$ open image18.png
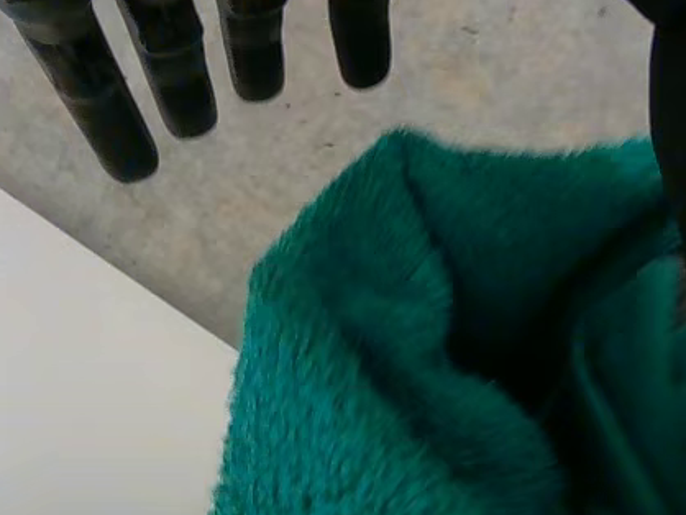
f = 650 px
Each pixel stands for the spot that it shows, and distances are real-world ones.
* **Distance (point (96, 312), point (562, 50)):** 0.38 m
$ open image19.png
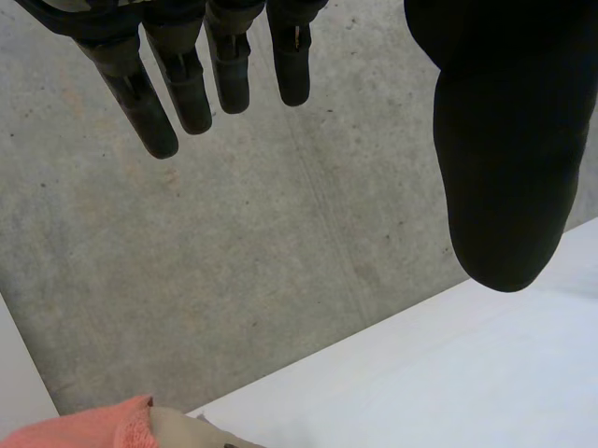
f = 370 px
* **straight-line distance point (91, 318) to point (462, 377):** 0.60 m
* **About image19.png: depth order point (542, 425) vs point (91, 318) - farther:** point (91, 318)
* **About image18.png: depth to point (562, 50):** 0.47 m
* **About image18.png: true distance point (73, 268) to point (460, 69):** 0.31 m
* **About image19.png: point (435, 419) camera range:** 0.41 m
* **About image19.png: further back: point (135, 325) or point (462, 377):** point (135, 325)
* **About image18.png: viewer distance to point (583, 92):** 0.47 m
